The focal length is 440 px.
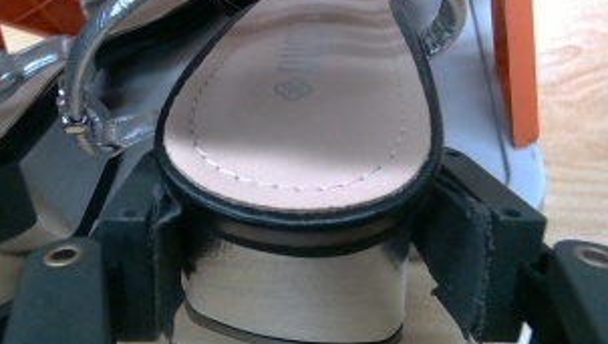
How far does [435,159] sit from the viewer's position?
77 millimetres

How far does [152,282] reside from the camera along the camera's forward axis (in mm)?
69

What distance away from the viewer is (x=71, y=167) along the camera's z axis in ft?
0.519

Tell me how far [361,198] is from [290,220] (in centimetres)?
1.2

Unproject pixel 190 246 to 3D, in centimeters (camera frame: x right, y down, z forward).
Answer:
(-2.1, 1.4, 8.0)

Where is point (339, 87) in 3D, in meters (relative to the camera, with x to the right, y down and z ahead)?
(0.007, -0.017, 0.090)

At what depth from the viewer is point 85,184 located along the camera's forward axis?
6.55 inches

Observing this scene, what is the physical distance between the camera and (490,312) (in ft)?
0.248

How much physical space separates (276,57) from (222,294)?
52 mm

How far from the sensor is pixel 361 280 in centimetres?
7.8

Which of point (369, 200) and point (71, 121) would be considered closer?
point (369, 200)

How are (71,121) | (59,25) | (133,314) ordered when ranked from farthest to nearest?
(59,25), (71,121), (133,314)

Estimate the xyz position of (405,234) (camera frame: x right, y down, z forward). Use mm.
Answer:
(17, 11, 79)

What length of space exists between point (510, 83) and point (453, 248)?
0.075 meters

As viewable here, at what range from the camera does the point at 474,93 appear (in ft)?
0.527

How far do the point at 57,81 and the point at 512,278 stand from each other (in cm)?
14.9

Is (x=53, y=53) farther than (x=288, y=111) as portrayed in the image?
Yes

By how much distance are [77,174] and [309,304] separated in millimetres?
121

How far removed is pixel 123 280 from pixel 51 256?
1.2cm

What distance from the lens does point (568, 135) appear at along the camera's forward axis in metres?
0.151

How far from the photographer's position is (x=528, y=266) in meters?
0.072

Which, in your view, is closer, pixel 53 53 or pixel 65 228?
pixel 53 53

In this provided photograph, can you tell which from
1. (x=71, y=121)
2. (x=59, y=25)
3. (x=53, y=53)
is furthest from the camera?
(x=59, y=25)
